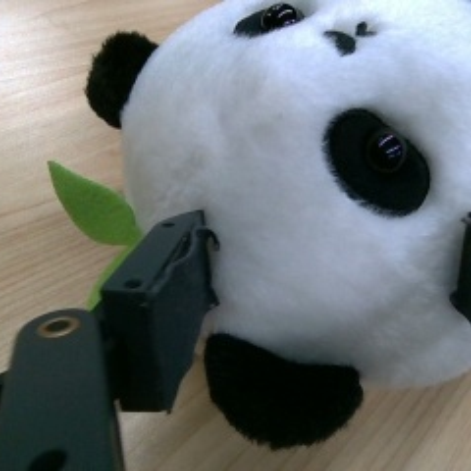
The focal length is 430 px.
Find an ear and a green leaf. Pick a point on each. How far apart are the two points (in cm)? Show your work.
Ear: at (116, 75), depth ≈ 13.4 cm
Green leaf: at (93, 203), depth ≈ 12.8 cm
Difference in the image plane ≈ 4.1 cm
Depth difference = 13.4 - 12.8 = 0.6 cm
Total distance = √(difference in the image plane² + depth difference²) = √(4.1² + 0.6²) = 4.1 cm
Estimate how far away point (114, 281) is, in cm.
6.7
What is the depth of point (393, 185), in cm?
10.9
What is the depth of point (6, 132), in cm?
17.9
